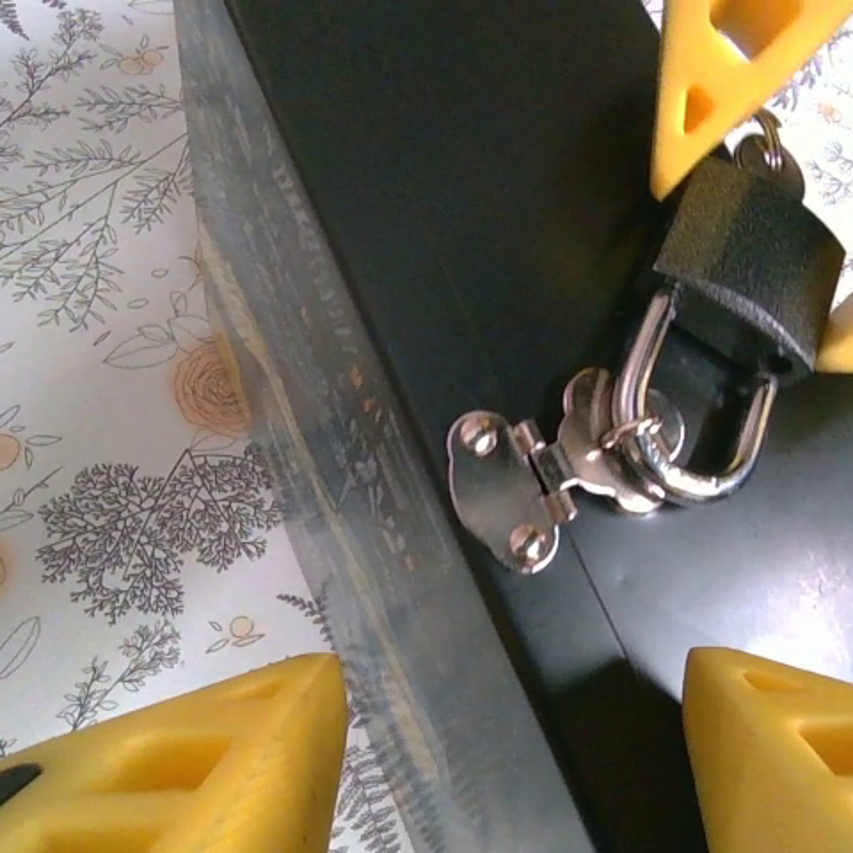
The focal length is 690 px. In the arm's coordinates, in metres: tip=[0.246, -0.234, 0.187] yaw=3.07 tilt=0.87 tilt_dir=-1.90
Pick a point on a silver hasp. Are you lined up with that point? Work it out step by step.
Silver hasp: pixel (541, 480)
Spot straight below the gripper: (515, 680)
Gap right in the image: about 0.001 m
Gap up in the image: about 0.026 m
Image right, in the arm's axes = (cos(yaw), sin(yaw)) = (cos(3.07), sin(3.07)) = (-0.997, 0.072)
Image up, in the arm's axes = (-sin(yaw), cos(yaw)) = (-0.072, -0.997)
Move = gap right * image right + gap up * image up = 0.001 * (-0.997, 0.072) + 0.026 * (-0.072, -0.997) = (-0.003, -0.026) m
Target = tip + move = (0.246, -0.234) + (-0.003, -0.026) = (0.243, -0.260) m
Length of the move = sqrt((-0.003)^2 + (-0.026)^2) = 0.026 m
Lined up (within 0.02 m)? 0.026 >= 0.02, so no
